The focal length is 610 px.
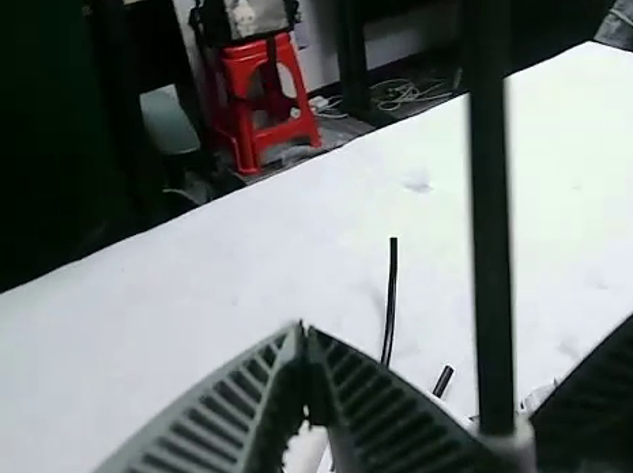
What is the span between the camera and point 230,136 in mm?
1978

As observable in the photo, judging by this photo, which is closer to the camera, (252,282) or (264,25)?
(252,282)

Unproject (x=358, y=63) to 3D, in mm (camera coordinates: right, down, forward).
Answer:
(158, -651, 2284)

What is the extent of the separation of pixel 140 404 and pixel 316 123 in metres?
1.987

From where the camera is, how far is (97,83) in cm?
69.2

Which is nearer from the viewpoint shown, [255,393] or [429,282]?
[255,393]

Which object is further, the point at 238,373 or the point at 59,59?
the point at 59,59

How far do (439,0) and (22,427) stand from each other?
244.5 centimetres

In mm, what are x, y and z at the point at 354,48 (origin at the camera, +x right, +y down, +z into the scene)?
(141, -699, 2258)

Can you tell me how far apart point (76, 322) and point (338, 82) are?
83.36 inches

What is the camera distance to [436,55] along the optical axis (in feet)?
8.599

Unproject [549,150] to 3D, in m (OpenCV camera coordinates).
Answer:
(0.208, -0.077, 0.539)

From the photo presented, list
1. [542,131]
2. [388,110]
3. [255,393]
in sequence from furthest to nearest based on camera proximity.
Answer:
[388,110], [542,131], [255,393]

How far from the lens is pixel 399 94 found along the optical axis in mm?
2351

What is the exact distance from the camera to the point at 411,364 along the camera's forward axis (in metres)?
0.362

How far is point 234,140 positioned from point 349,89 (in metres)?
0.592

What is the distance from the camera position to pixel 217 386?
0.105m

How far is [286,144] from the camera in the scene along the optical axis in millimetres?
2059

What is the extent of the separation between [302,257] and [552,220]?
18.9cm

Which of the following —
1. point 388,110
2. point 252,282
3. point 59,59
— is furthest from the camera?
point 388,110

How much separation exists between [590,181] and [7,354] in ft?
1.491

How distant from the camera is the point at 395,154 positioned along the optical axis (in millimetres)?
577

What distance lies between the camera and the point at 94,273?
500 mm
